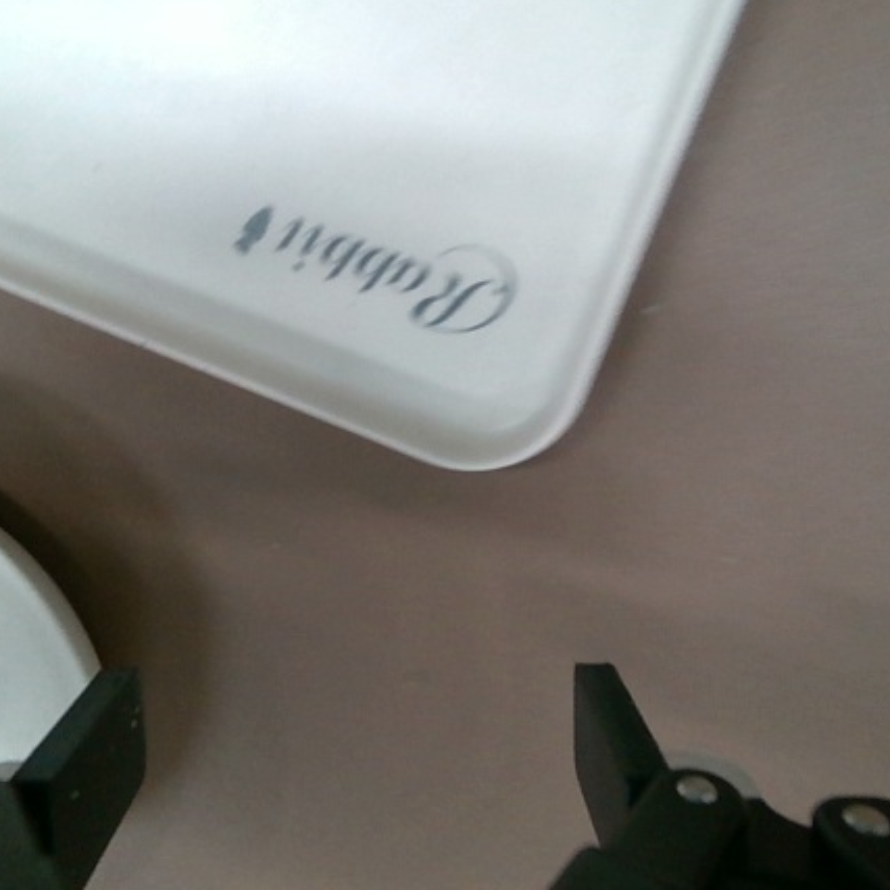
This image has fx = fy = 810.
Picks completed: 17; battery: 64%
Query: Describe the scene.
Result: A white, round-cornered tray-like object with dark script lettering lies on a brownish surface, seen from above. Part of a pale, rounded object shows at the left edge. Black gripper fingers are visible in the two lower corners.
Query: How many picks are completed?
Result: 17 picks
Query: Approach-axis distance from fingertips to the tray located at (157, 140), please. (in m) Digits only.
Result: 0.109
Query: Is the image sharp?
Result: No, slightly blurry
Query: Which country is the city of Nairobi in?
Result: Nairobi is in Kenya.
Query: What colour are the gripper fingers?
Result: The gripper fingers are black.
